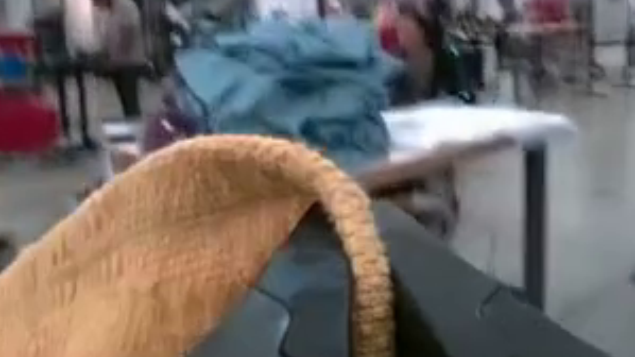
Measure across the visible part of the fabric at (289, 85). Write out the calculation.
True size ≈ 54.9 cm
Edge pixels: (177, 71), (388, 98)
Size in the image = √((388 - 177)² + (98 - 71)²) = 213 px
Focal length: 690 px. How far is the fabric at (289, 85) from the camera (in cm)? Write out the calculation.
Depth = focal length × true size / size in the image = 690 × 54.9 / 213 = 177.8 cm
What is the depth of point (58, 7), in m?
4.94
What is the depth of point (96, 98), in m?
4.86
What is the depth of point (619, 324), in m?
2.93
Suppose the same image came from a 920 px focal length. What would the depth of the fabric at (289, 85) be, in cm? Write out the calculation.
Depth = focal length × true size / size in the image = 920 × 54.9 / 213 = 237.1 cm
